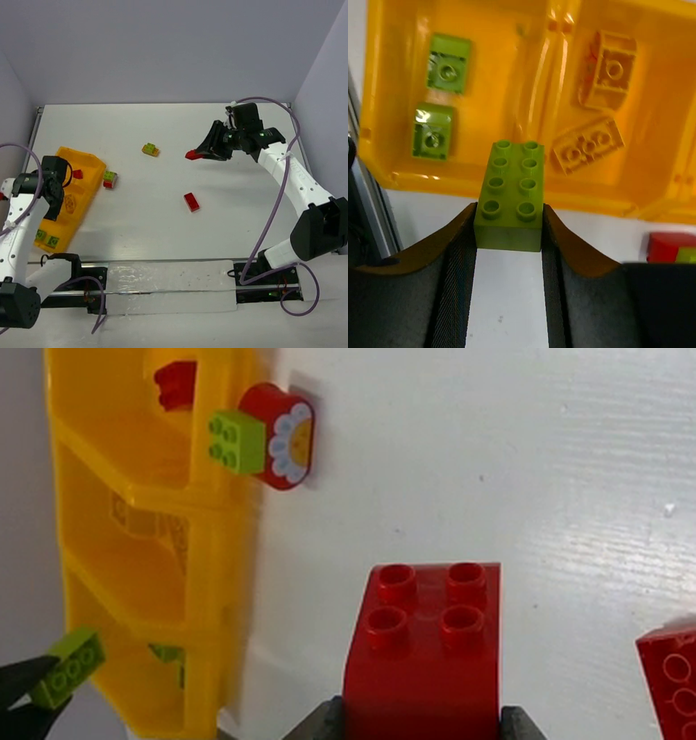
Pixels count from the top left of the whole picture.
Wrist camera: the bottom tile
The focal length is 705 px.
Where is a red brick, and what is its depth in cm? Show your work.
Position in the image: (422, 667)
Edges: (344, 671), (498, 672)
Size in the image = √((498 − 344)² + (672 − 671)²) = 154 px
Real size ≈ 3.1 cm
Depth = focal length × real size ÷ size in the image = 705 × 3.1 ÷ 154 = 14.2 cm
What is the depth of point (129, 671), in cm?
67.8
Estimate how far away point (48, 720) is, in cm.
51.6
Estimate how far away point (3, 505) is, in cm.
69.1
